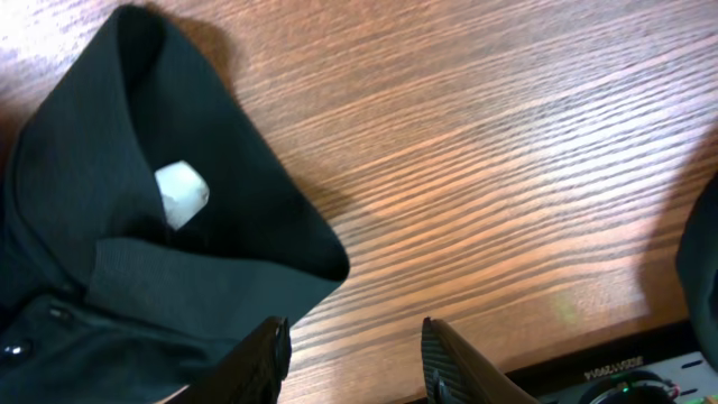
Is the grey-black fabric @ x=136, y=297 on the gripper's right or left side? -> left
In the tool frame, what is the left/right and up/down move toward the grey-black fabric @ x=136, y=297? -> 0.11 meters left, 0.05 meters down
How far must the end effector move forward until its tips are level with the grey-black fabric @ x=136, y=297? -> 0.07 meters
